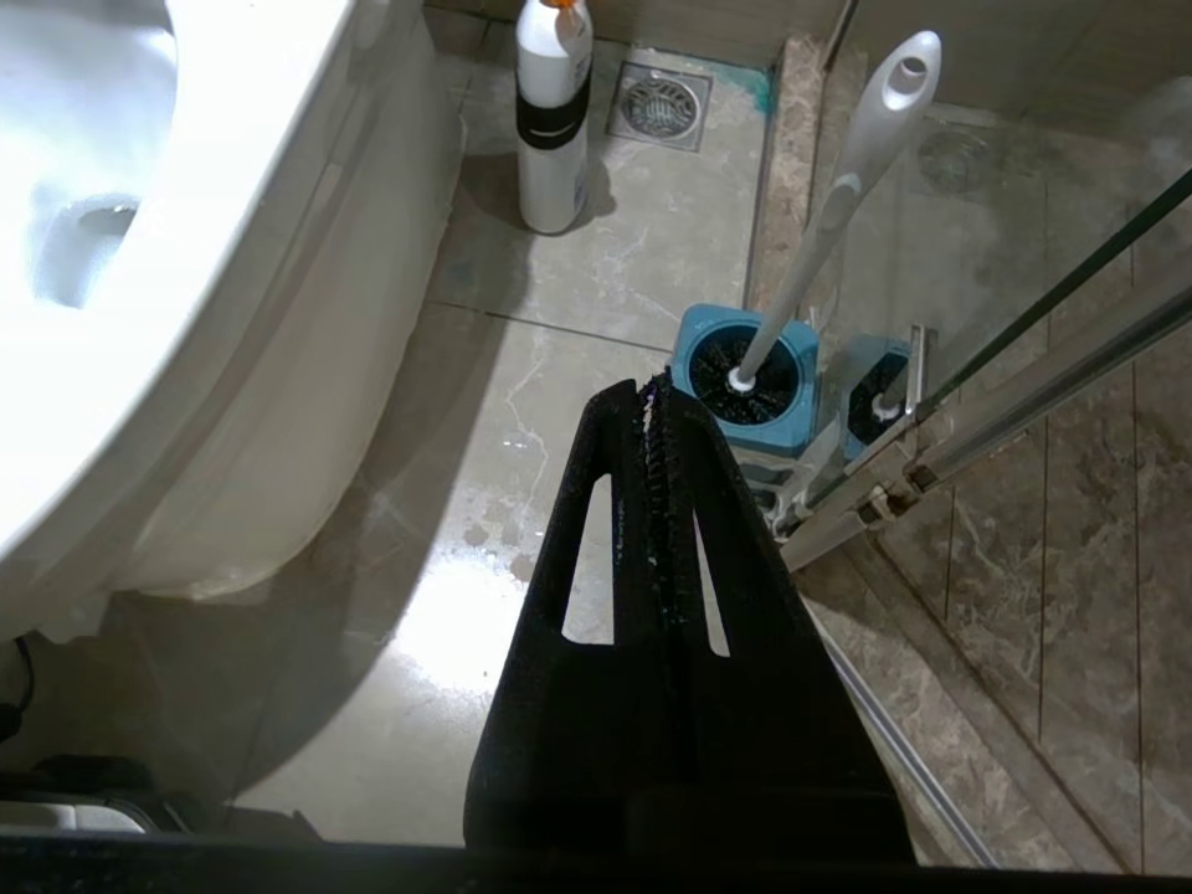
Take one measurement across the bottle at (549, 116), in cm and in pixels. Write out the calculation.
Real size ≈ 5.7 cm
Edges: (517, 116), (586, 116)
Size in pixels = 586 − 517 = 69 px
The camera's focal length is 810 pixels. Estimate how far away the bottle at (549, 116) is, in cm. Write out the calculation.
Depth = focal length × real size / size in pixels = 810 × 5.7 / 69 = 66.9 cm
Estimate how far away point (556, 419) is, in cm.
73.7
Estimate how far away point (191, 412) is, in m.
0.363
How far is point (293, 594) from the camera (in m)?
0.684
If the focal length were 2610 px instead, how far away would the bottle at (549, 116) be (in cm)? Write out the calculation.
Depth = focal length × real size / size in pixels = 2610 × 5.7 / 69 = 215.6 cm
